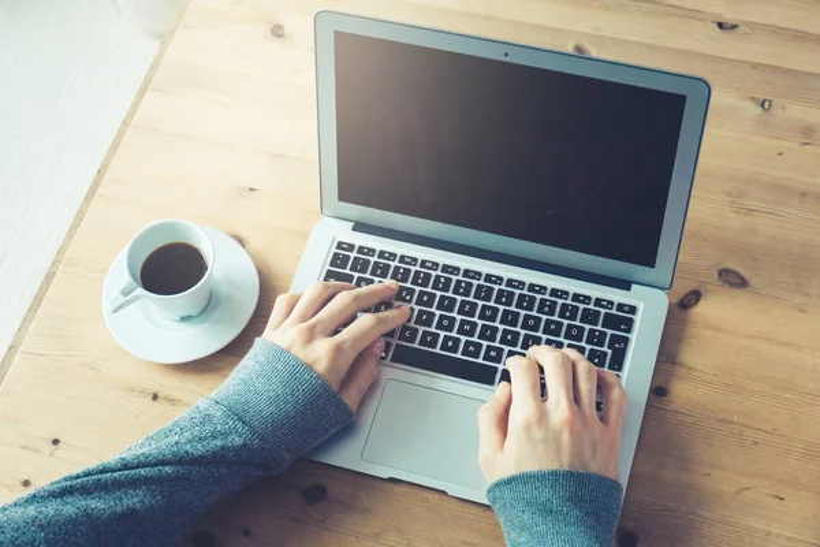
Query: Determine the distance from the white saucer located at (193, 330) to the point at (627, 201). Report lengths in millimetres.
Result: Around 390 mm
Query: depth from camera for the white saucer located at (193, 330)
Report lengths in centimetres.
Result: Around 107.5 cm
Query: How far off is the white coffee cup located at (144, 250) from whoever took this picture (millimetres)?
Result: Around 1054 mm
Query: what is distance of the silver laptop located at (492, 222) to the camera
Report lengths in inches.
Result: Around 42.9 in
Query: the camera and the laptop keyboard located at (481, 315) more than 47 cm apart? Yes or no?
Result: Yes
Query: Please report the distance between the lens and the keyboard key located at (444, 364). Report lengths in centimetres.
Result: Around 106.2 cm
